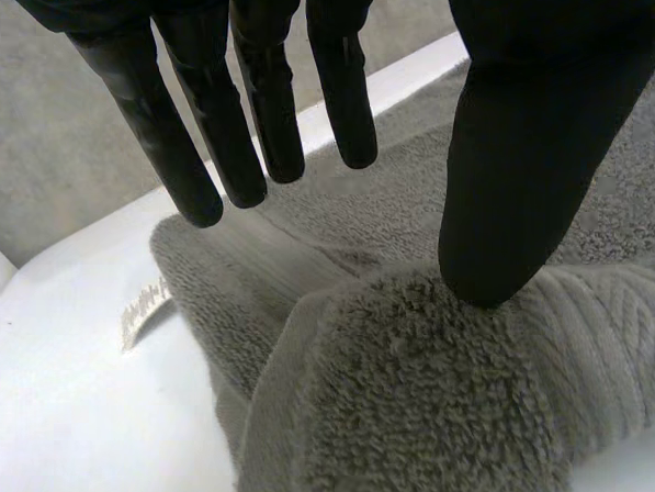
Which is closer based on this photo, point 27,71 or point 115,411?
point 115,411

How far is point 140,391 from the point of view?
0.233 meters

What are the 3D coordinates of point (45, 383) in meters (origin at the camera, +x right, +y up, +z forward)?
(-0.185, -0.091, 0.283)

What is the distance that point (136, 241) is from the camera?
448mm

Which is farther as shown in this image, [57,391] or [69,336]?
[69,336]

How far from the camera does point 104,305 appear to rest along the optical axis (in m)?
0.346

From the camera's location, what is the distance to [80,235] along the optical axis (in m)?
0.571

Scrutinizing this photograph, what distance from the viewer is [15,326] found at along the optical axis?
391 millimetres

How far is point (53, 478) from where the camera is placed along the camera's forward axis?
8.21 inches

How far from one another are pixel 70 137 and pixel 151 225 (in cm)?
19.7

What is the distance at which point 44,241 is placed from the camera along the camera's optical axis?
586mm

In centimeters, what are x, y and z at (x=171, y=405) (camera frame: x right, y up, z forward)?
(-7.7, -7.9, 21.3)

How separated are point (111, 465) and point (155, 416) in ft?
0.087

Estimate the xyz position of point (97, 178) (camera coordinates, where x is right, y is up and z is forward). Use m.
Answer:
(-0.308, 0.090, 0.579)

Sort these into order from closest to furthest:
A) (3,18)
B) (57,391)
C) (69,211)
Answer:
(57,391) < (3,18) < (69,211)

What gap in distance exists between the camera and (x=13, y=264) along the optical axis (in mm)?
577

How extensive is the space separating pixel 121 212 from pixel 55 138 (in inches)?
4.63

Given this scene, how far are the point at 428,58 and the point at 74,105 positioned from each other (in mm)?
458

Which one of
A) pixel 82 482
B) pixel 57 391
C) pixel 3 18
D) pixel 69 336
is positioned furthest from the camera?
pixel 3 18

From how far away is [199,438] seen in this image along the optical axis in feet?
0.621

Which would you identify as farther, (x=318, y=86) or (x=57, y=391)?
(x=318, y=86)

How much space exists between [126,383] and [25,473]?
0.199 feet

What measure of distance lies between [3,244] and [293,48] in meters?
0.466
